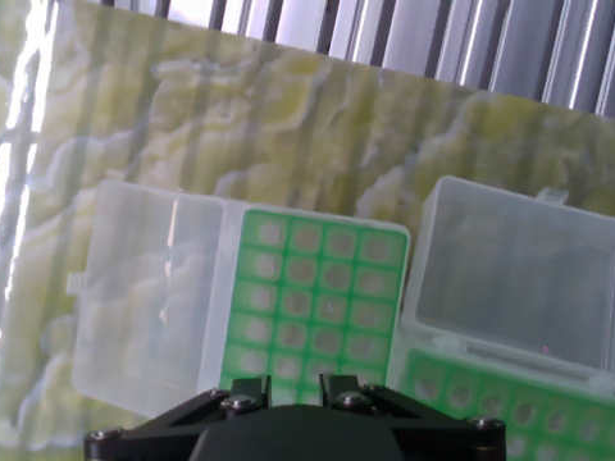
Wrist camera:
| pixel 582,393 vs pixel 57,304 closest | pixel 582,393 |
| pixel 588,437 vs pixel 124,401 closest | pixel 588,437 |
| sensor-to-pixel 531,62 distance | 16.4 inches |
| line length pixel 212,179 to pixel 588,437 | 11.2 inches |
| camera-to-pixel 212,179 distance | 16.6 inches |
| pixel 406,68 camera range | 16.4 inches |
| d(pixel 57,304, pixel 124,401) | 3.5 inches |
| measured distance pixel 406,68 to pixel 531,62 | 3.5 inches |
